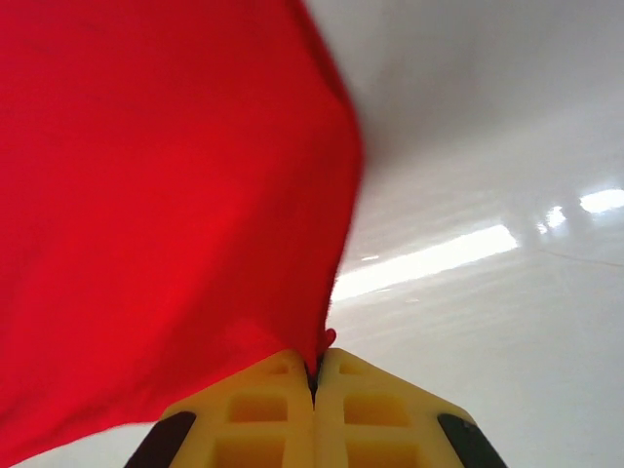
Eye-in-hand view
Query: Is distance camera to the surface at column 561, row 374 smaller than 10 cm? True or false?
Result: false
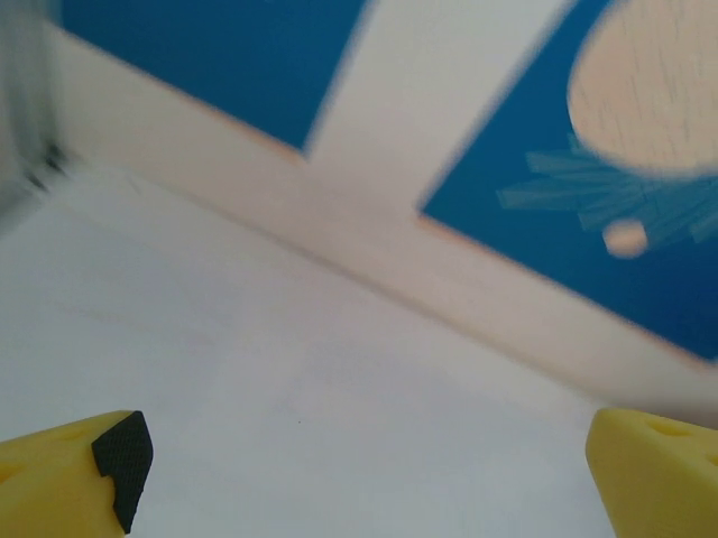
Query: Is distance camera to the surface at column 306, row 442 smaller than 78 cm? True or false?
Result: true
